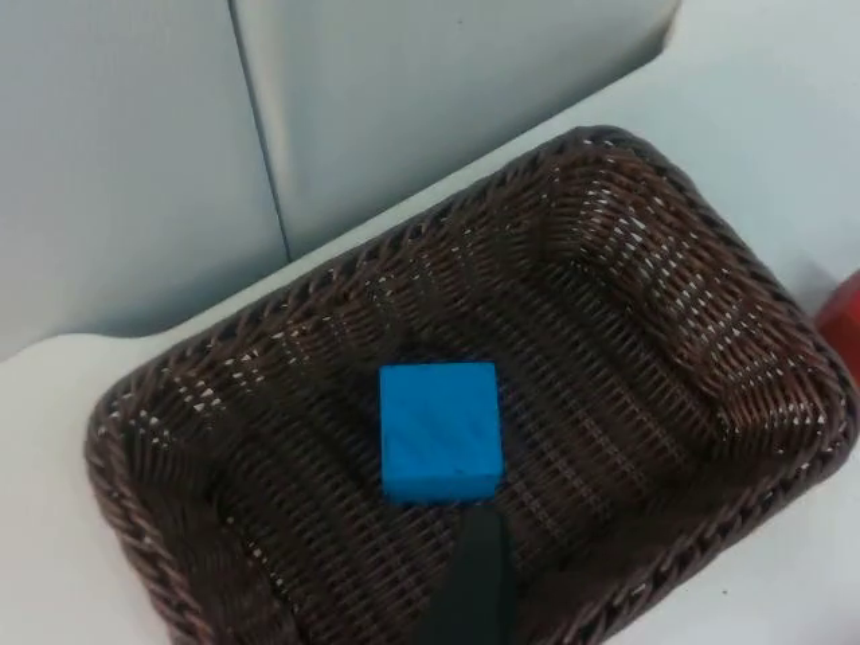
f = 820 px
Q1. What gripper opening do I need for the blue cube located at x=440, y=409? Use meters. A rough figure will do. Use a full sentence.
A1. The blue cube located at x=440, y=409 is approximately 0.05 meters in width.

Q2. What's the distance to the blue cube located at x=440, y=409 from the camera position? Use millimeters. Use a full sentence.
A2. In this image, the depth of the blue cube located at x=440, y=409 is roughly 341 millimeters.

